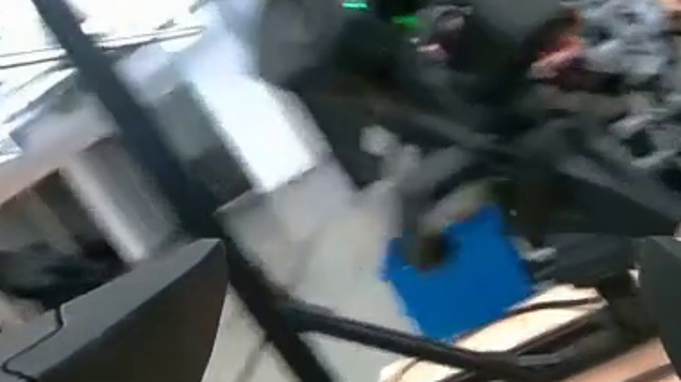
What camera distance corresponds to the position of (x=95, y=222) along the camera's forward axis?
18.544ft

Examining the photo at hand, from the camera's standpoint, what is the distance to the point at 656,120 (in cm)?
210.9

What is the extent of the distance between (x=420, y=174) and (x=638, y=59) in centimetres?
214.8

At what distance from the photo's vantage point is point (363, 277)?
12.063ft

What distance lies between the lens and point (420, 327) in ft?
8.244

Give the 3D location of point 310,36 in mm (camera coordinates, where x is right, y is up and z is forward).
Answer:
(-15, 78, 287)

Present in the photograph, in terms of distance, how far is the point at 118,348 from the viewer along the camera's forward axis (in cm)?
7.4

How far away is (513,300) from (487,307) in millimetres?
116

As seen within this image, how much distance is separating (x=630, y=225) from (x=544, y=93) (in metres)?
0.080

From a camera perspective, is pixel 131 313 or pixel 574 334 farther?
pixel 574 334

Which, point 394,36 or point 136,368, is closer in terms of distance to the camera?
point 136,368

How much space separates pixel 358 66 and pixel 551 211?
0.123 meters

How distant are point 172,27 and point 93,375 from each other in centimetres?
539.8

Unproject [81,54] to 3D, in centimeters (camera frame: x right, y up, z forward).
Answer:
(-27.2, 14.5, 61.7)

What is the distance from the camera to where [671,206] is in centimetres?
25.3

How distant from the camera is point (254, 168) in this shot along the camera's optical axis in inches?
219.25

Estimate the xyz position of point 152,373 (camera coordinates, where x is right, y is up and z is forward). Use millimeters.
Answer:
(-26, -25, 83)

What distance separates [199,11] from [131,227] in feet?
7.257

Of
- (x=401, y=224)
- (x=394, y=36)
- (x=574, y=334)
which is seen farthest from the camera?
(x=574, y=334)

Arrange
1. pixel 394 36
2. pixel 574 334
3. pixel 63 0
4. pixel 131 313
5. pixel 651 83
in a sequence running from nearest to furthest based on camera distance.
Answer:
1. pixel 131 313
2. pixel 394 36
3. pixel 63 0
4. pixel 574 334
5. pixel 651 83

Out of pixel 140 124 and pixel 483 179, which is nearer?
pixel 483 179

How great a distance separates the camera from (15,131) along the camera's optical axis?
199.90 inches

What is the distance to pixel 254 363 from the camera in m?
3.480
